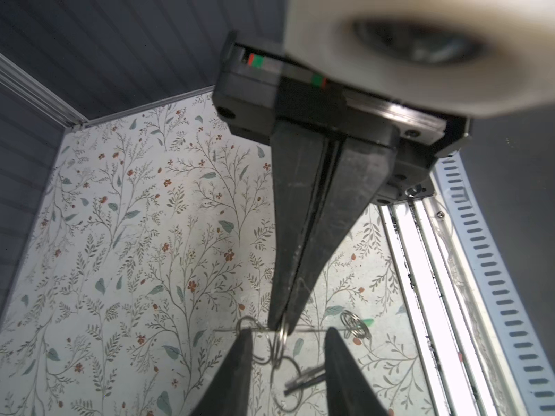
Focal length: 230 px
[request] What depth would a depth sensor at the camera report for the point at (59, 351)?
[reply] 40.7 cm
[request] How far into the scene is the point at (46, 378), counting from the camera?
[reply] 39.6 cm
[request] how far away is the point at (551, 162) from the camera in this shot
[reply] 31.8 cm
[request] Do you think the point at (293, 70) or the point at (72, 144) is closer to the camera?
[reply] The point at (293, 70)
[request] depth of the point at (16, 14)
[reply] 46.8 cm
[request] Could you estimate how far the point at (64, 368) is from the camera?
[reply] 39.5 cm
